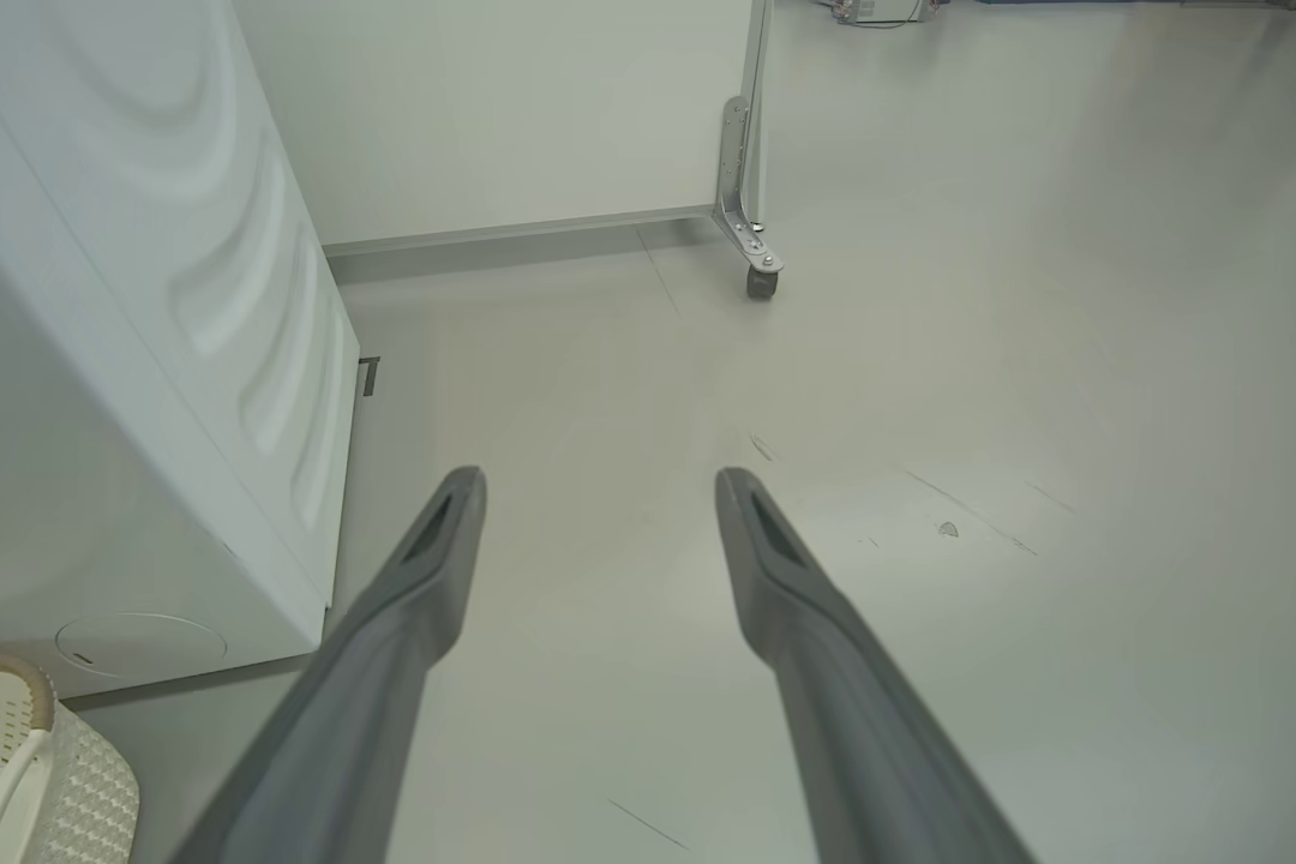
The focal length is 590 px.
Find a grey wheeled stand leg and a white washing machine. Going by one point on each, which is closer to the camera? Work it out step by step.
Grey wheeled stand leg: at (766, 265), depth ≈ 85.9 cm
White washing machine: at (83, 346), depth ≈ 28.1 cm
Compare the depths: 28.1 < 85.9
Answer: white washing machine
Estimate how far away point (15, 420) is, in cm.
28.7
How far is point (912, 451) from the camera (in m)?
0.68
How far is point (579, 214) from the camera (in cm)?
93.5
